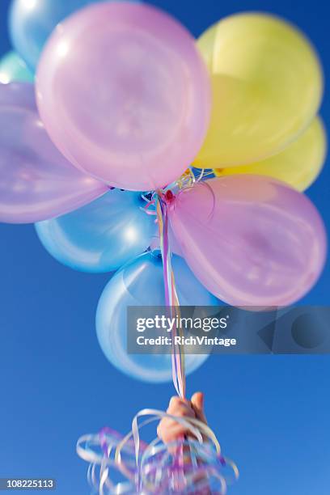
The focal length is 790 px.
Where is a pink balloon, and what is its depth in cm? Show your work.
Pixel: (250, 239)
Edges: (171, 204), (321, 270)
Span in the image = √((321 - 171)² + (270 - 204)²) = 164 px
True span ≈ 29.1 cm
Depth = focal length × true span / span in the image = 790 × 29.1 / 164 = 140.2 cm
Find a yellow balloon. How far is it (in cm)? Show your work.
Pixel: (257, 87)
Edges: (241, 163), (272, 16)
Span in the image = √((272 - 241)² + (163 - 16)²) = 150 px
True span ≈ 25.1 cm
Depth = focal length × true span / span in the image = 790 × 25.1 / 150 = 132.2 cm
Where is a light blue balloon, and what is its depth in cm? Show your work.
Pixel: (145, 293)
Edges: (129, 375), (159, 255)
Span in the image = √((159 - 129)² + (375 - 255)²) = 124 px
True span ≈ 24.6 cm
Depth = focal length × true span / span in the image = 790 × 24.6 / 124 = 156.7 cm
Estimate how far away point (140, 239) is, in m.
1.64
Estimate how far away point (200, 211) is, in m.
1.42
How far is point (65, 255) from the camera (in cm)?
161.1
